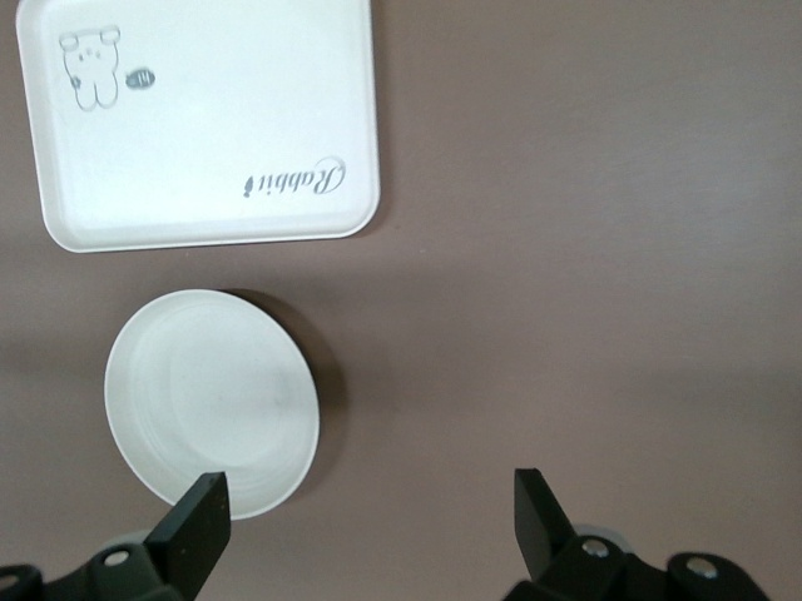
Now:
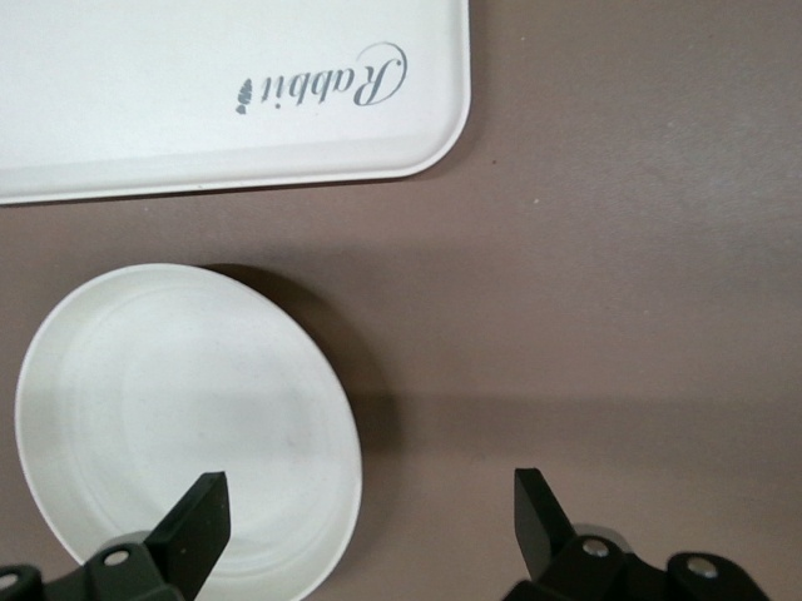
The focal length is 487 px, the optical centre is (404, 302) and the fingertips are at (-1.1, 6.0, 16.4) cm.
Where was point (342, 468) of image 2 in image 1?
[309, 419]
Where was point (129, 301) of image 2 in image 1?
[176, 312]
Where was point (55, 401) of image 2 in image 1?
[127, 378]
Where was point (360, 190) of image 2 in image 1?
[319, 244]
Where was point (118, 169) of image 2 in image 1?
[169, 230]
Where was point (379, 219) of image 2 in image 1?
[330, 261]
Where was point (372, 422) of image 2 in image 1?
[328, 388]
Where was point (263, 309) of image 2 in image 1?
[260, 317]
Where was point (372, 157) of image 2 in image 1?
[325, 224]
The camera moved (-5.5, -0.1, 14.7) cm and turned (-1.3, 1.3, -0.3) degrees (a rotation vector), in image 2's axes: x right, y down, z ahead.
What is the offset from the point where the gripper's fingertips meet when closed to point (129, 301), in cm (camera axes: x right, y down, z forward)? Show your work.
In image 1: (176, 312)
Lens distortion: small
Without the rotation = (176, 312) rotated by (1.3, -1.3, 0.3) degrees = (162, 300)
Shift in x = 162 - 129 = 33 px
Pixels from centre = 162 - 404 = -242 px
Depth = (focal length * move right - pixels from centre * move ahead) / shift = (487 * (-5.5) - (-242) * 14.7) / 33 = (-2678.5 - (-3557.4)) / 33 = 878.9 / 33 = 26.6 cm
Right of the camera = (x - centre x) * depth / focal length = (129 - 404) * 26.6 / 487 = -15.0 cm
Down from the camera = (y - centre y) * depth / focal length = (301 - 302) * 26.6 / 487 = -0.1 cm
From the fingertips = (right, down, depth) - fingertips = (-15.0, -0.1, 26.6) - (-1.1, 6.0, 16.4) = (-13.9, -6.1, 10.2) cm
Would the fingertips close on that exact spot? no
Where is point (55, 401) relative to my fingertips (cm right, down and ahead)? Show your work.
In image 1: (127, 378)
Lens distortion: small
Without the rotation = (127, 378) rotated by (1.3, -1.3, 0.3) degrees = (113, 366)
Shift in x = 113 - 55 = 58 px
Pixels from centre = 113 - 404 = -291 px
Depth = (focal length * move right - pixels from centre * move ahead) / shift = (487 * (-5.5) - (-291) * 14.7) / 58 = (-2678.5 - (-4277.7)) / 58 = 1599.2 / 58 = 27.6 cm
Right of the camera: about -20.0 cm
Down from the camera: about 5.7 cm
From the fingertips = (right, down, depth) - fingertips = (-20.0, 5.7, 27.6) - (-1.1, 6.0, 16.4) = (-18.9, -0.3, 11.2) cm
Would the fingertips close on that exact spot? no
